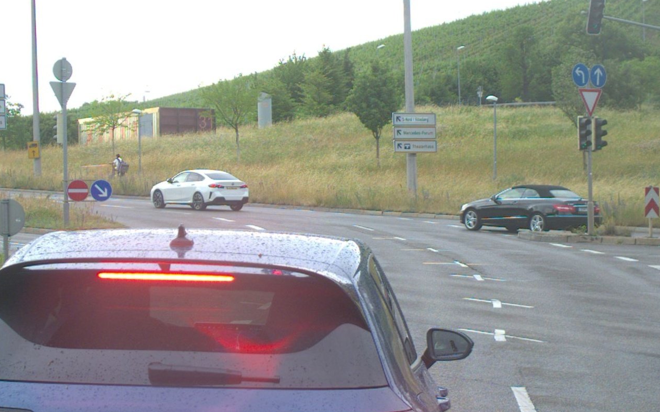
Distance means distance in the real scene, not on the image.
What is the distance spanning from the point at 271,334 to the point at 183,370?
0.27 metres

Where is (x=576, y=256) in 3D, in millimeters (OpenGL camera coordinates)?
(5027, -1034, -36567)

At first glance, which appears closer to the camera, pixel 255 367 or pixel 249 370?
pixel 249 370

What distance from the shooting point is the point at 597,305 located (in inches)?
1001

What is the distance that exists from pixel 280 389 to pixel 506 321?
1808 cm

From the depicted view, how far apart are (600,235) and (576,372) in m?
27.4

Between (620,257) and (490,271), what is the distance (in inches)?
193

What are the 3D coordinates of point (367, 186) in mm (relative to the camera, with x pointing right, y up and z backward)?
(1549, 808, -73008)

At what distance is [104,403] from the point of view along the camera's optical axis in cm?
489

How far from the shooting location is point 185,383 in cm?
491

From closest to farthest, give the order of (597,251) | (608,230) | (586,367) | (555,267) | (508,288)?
(586,367) < (508,288) < (555,267) < (597,251) < (608,230)

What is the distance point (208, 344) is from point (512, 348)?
14.4 meters

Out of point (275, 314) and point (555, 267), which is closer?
point (275, 314)

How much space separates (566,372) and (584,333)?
483cm

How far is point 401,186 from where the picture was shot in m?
71.7

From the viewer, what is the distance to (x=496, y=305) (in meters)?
25.5

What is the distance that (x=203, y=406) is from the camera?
4920 mm

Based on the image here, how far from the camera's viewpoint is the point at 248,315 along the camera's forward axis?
5073 mm

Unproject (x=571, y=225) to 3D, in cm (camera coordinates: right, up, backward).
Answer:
(665, -53, -4936)

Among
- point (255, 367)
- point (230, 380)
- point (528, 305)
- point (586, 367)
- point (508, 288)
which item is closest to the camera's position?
point (230, 380)

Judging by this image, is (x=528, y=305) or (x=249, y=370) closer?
(x=249, y=370)

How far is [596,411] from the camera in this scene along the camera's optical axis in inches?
558

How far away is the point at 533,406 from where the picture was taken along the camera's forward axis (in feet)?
47.3
